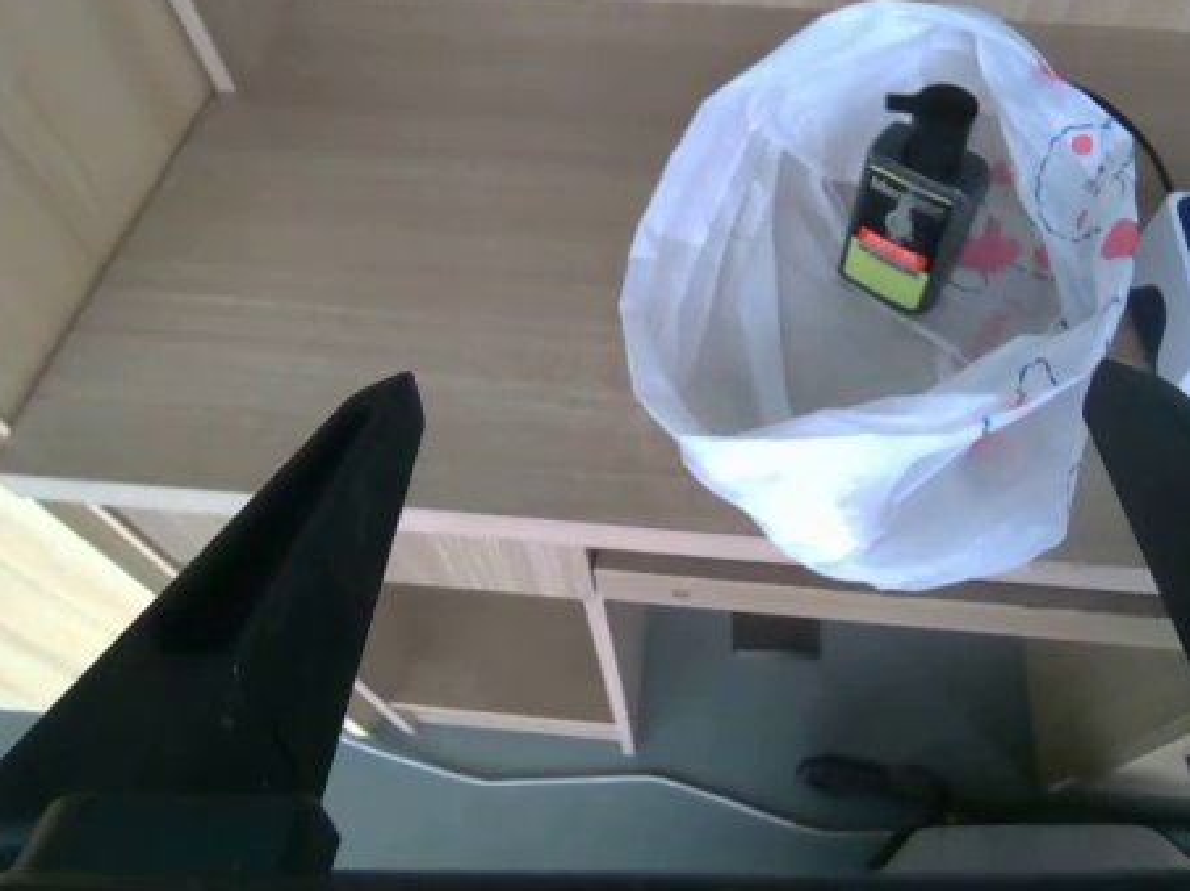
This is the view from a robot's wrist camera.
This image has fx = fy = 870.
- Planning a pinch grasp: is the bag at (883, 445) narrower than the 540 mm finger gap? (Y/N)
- Y
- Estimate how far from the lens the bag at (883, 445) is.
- approx. 0.371 m
